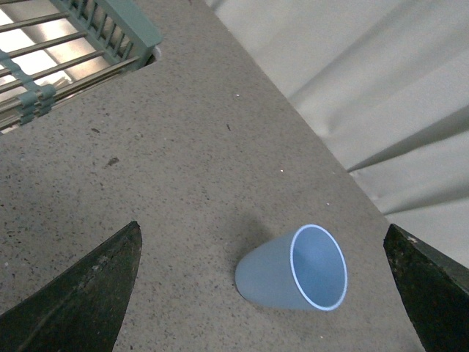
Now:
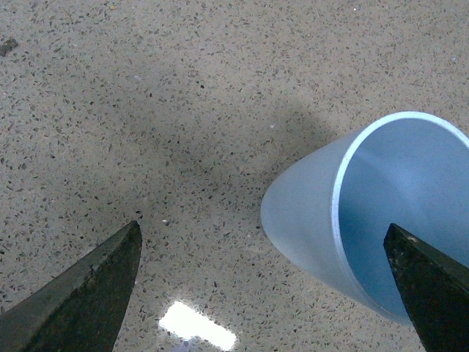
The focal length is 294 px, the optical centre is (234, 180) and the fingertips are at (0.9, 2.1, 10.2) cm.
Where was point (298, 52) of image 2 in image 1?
[255, 188]
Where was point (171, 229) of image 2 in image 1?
[187, 279]
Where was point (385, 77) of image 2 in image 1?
[296, 208]
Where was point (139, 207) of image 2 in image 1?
[170, 263]
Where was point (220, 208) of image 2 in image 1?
[213, 270]
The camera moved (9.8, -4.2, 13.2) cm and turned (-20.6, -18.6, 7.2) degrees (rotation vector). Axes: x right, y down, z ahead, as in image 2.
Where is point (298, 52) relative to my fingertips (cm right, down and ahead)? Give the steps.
Match in image 1: (255, 188)
Lens distortion: small
Corrected for the turn = (255, 188) rotated by (20.6, 18.6, -7.2) degrees = (356, 64)
Parallax in x = 356 - 298 = 58 px
Pixels from centre = 356 - 234 = 122 px
Depth = (focal length * move right - pixels from centre * move ahead) / parallax = (294 * 9.8 - 122 * 13.2) / 58 = (2881.2 - 1610.4) / 58 = 1270.8 / 58 = 21.9 cm
Right of the camera = (x - centre x) * depth / focal length = (298 - 234) * 21.9 / 294 = 4.8 cm
Down from the camera = (y - centre y) * depth / focal length = (52 - 180) * 21.9 / 294 = -9.5 cm
Offset = (right, down, depth) - fingertips = (4.8, -9.5, 21.9) - (0.9, 2.1, 10.2) = (3.9, -11.6, 11.7) cm
If I closed now, would that point be between the fingertips? no
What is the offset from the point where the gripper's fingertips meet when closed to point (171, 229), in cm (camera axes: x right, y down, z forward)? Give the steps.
Match in image 1: (187, 279)
Lens distortion: small
Corrected for the turn = (187, 279) rotated by (20.6, 18.6, -7.2) degrees = (290, 168)
Parallax in x = 290 - 171 = 119 px
Pixels from centre = 290 - 234 = 56 px
Depth = (focal length * move right - pixels from centre * move ahead) / parallax = (294 * 9.8 - 56 * 13.2) / 119 = (2881.2 - 739.2) / 119 = 2142 / 119 = 18.0 cm
Right of the camera = (x - centre x) * depth / focal length = (171 - 234) * 18.0 / 294 = -3.9 cm
Down from the camera = (y - centre y) * depth / focal length = (229 - 180) * 18.0 / 294 = 3.0 cm
Offset = (right, down, depth) - fingertips = (-3.9, 3.0, 18.0) - (0.9, 2.1, 10.2) = (-4.8, 0.9, 7.8) cm
If I closed now, would that point be between the fingertips? no
